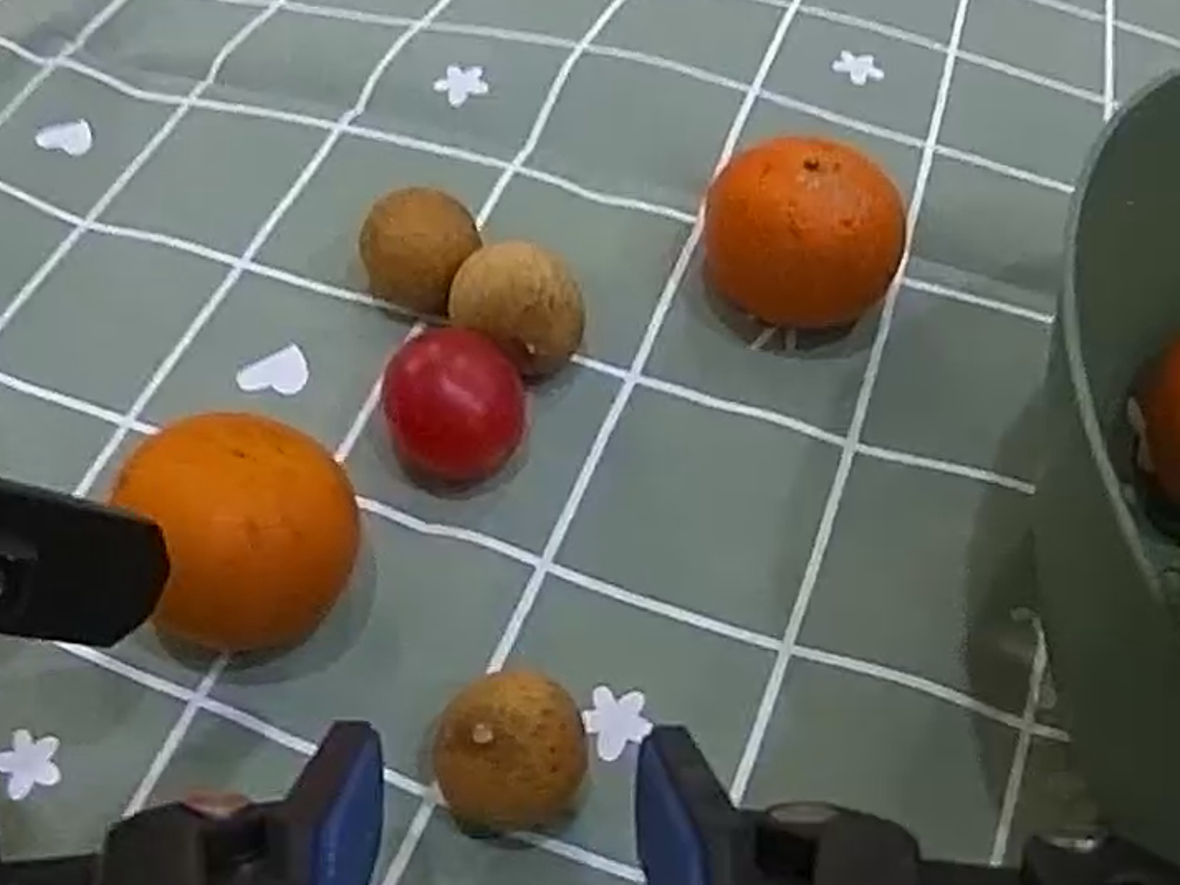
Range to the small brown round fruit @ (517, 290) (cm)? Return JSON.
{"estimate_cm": 24.5}
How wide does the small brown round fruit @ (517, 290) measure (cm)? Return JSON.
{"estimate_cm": 2.8}
